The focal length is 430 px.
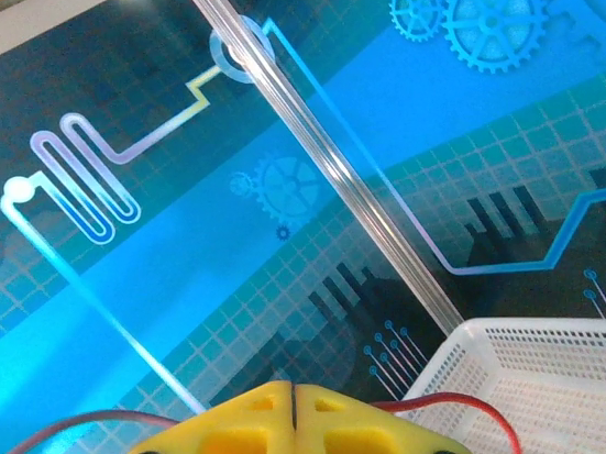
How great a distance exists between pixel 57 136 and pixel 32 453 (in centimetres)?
48.2

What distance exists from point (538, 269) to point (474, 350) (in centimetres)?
17.7

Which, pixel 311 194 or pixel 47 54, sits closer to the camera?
pixel 47 54

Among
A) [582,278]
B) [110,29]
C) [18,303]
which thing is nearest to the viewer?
[18,303]

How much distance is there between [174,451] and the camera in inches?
2.44

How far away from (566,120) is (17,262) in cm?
77.7

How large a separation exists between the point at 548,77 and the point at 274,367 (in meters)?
0.610

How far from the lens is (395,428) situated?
0.069 meters

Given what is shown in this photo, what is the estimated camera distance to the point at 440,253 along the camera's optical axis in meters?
0.859

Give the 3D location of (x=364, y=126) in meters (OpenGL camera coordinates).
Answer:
(0.110, 0.178, -0.782)

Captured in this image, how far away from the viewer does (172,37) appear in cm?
78.1

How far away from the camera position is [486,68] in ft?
1.848

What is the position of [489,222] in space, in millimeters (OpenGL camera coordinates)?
(309, 7, -721)

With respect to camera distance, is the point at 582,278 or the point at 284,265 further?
the point at 284,265

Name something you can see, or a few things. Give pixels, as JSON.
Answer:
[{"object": "red cable", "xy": [464, 398]}]

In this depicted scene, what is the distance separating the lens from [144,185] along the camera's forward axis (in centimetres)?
72.5

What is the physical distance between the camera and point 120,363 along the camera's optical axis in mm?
668

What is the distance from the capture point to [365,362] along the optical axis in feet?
2.829
